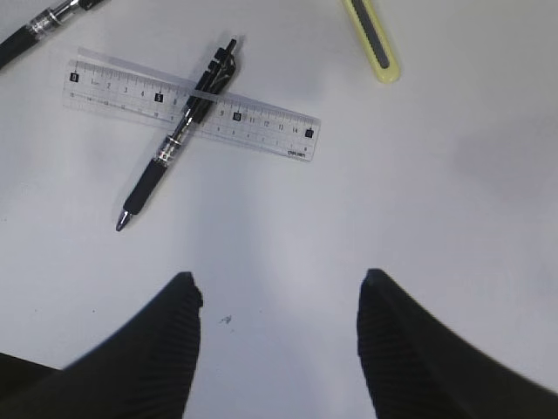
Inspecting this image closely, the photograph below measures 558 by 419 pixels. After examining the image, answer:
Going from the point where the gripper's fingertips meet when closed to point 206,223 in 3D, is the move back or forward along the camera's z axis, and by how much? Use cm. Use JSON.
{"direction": "forward", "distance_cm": 17.7}

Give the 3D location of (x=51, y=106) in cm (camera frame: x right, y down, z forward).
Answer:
(-15.0, -5.7, 28.3)

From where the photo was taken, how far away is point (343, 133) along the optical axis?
0.291 m

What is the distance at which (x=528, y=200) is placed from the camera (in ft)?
0.986

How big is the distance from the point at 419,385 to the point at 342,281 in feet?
0.766

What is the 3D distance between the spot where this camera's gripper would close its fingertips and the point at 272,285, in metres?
0.189

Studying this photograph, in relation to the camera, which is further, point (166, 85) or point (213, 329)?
point (213, 329)

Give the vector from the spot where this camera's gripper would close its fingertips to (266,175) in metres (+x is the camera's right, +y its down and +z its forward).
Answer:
(-0.009, -0.038, 0.173)

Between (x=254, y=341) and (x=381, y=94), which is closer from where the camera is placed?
(x=381, y=94)

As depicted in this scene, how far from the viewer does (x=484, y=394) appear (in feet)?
0.212

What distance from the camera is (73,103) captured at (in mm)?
281

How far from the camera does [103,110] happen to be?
28.0 centimetres

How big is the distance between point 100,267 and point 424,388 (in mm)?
272

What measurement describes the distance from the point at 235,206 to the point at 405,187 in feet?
0.389

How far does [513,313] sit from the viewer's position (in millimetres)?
313

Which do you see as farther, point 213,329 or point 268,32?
point 213,329

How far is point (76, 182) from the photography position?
0.290m

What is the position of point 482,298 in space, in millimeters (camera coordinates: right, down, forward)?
(145, 75, 310)

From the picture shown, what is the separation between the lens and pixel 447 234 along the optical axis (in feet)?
0.995

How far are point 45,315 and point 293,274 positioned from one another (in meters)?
0.176

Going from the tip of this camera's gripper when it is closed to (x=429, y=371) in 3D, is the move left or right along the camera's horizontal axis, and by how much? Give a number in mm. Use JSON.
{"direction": "right", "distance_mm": 26}

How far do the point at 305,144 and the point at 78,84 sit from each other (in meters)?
0.146

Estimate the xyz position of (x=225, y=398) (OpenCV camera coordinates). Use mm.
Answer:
(-41, 151, 317)

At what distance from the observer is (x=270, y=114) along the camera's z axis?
284 mm

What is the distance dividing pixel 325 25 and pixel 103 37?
0.144m
